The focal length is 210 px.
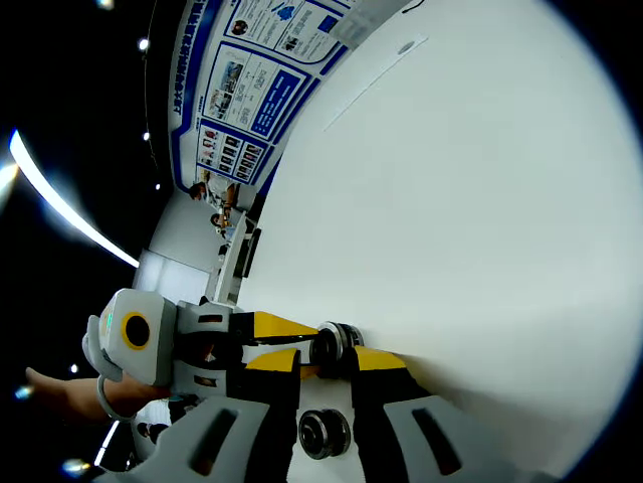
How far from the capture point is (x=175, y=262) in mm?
3437

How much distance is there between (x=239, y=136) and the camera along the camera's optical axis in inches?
95.12

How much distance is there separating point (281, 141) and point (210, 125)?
1.054 meters

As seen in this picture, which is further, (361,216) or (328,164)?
(328,164)

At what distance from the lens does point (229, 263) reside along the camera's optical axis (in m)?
1.948

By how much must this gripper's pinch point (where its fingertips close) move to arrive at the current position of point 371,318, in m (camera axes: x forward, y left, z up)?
(0.008, -0.026, 0.016)

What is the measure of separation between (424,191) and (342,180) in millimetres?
133

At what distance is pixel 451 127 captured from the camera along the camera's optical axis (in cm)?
11.5

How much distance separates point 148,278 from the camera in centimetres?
309.3

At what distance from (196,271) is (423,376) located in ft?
14.273

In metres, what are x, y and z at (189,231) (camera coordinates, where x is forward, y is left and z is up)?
(3.657, 2.747, 0.351)

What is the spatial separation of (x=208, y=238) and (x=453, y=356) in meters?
4.418

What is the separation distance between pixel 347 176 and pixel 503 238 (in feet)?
0.625

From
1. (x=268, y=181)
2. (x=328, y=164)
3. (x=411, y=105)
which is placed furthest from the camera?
(x=268, y=181)

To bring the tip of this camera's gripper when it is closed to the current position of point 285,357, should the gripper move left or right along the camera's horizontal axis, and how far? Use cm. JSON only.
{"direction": "left", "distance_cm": 2.3}

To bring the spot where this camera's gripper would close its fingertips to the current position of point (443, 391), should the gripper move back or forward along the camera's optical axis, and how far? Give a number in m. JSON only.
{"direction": "back", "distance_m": 0.054}

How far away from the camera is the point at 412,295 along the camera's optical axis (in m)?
0.112

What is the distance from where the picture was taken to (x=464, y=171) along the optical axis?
0.331 ft

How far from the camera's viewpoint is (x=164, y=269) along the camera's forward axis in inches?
130.21

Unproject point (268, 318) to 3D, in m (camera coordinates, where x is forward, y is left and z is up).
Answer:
(0.142, 0.040, -0.049)

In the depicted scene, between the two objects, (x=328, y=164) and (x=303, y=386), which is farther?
(x=328, y=164)

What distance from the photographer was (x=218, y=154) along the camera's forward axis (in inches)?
108.31

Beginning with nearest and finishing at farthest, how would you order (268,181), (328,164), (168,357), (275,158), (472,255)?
(472,255)
(168,357)
(328,164)
(275,158)
(268,181)

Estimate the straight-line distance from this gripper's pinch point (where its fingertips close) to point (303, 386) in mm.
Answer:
84

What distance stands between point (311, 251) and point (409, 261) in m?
0.146

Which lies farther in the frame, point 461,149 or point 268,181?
point 268,181

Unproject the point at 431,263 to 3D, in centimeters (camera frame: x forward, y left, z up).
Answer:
(10.7, -5.9, -0.8)
